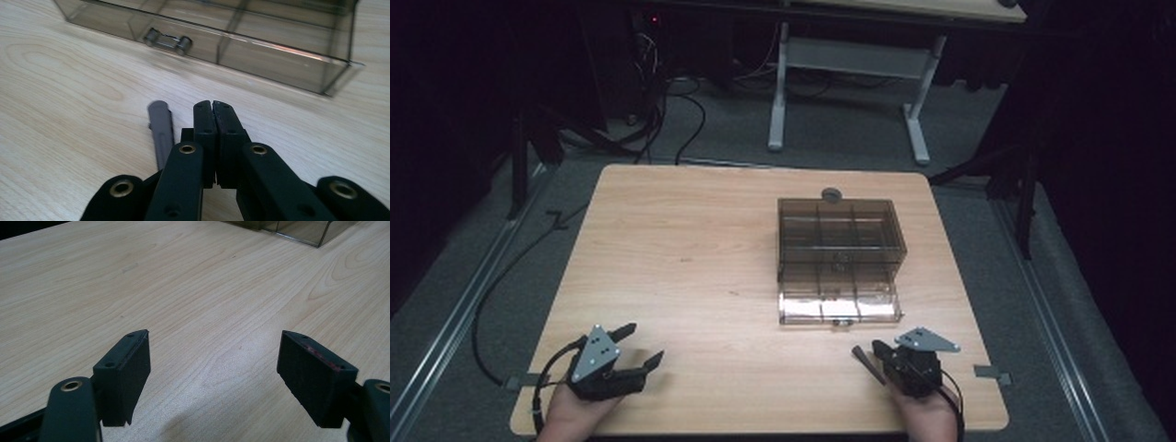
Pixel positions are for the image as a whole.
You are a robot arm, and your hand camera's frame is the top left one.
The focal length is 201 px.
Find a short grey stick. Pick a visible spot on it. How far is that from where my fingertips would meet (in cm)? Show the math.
Where the fingertips would meet: at (210, 121), depth ≈ 11.2 cm
Short grey stick: at (161, 132), depth ≈ 11.0 cm
Forward = object depth - fingertip depth = 11.0 - 11.2 = -0.2 cm
Right of the fingertips ≈ -2.7 cm
Down from the fingertips ≈ 0.5 cm
Straight-line distance = √(forward² + right² + down²) = √((-0.2)² + (-2.7)² + 0.5²) = 2.8 cm
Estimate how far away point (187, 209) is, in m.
0.05
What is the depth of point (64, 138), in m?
0.12
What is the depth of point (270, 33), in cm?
16.1
